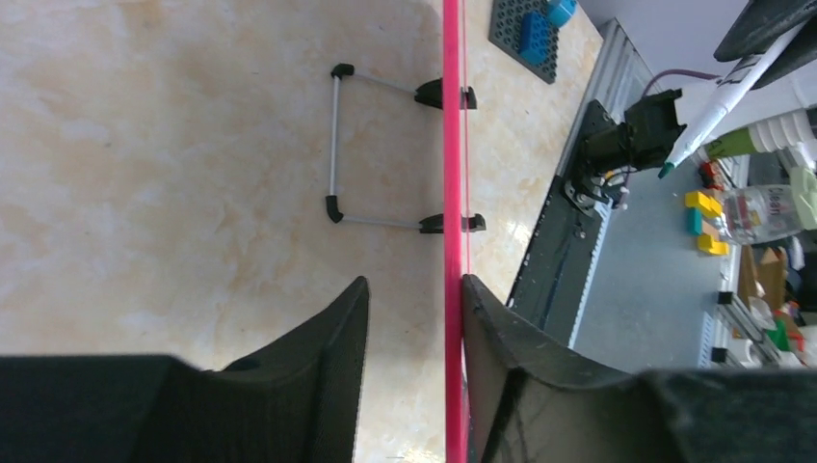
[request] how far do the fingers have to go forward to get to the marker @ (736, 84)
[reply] Looks like 2.8 in.
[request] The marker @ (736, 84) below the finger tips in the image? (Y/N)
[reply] N.
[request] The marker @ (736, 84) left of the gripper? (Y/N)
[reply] N
